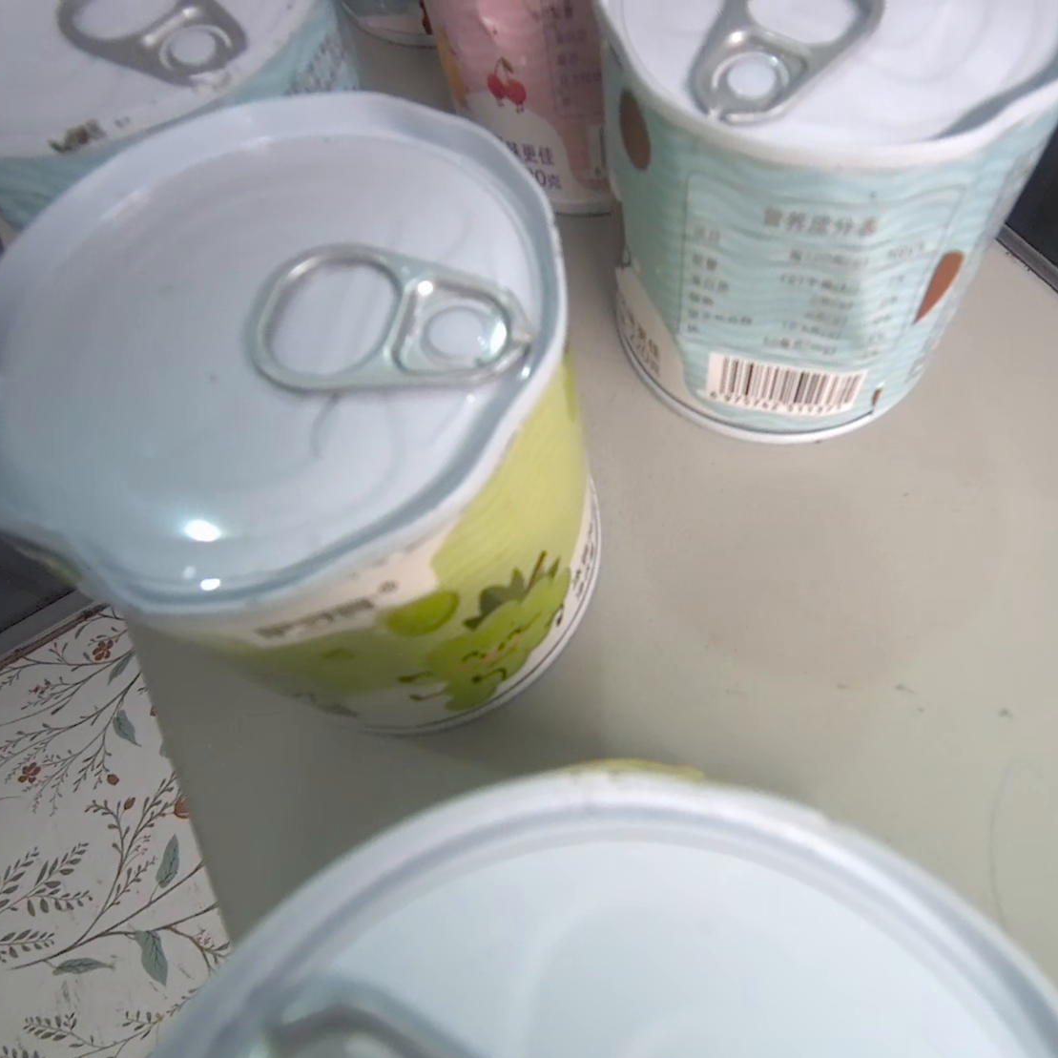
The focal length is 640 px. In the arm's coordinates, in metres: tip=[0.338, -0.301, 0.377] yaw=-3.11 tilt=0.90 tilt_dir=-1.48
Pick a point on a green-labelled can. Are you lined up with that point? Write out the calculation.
Green-labelled can: at (256, 376)
Where the gripper would land if lowered straight down: (618, 936)
Offset right in the image ≈ -0.040 m
Offset up in the image ≈ 0.060 m
Image right, in the arm's axes = (cos(yaw), sin(yaw)) = (cos(-3.11), sin(-3.11)) = (-1.000, -0.032)
Image up, in the arm's axes = (-sin(yaw), cos(yaw)) = (0.032, -1.000)
Move = offset right × image right + offset up × image up = -0.040 × (-1.000, -0.032) + 0.060 × (0.032, -1.000) = (0.042, -0.059) m
Target = tip + move = (0.338, -0.301) + (0.042, -0.059) = (0.380, -0.360) m
Length of the move = √(0.042² + (-0.059)²) = 0.072 m
Lined up (within 0.02 m)? 0.072 ≥ 0.02, so no
